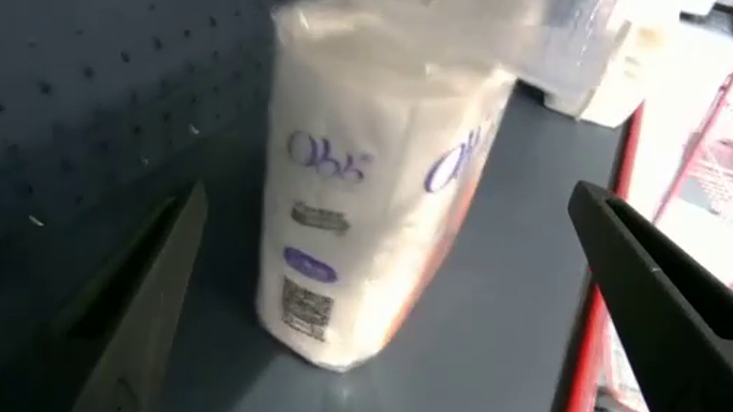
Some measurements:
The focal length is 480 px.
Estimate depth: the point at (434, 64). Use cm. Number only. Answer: 14.6
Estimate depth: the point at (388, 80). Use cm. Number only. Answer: 14.0
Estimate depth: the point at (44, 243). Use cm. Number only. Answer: 27.6
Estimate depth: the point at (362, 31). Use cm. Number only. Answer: 14.8
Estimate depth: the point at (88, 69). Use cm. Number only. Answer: 26.8
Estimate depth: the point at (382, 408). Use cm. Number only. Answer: 23.5
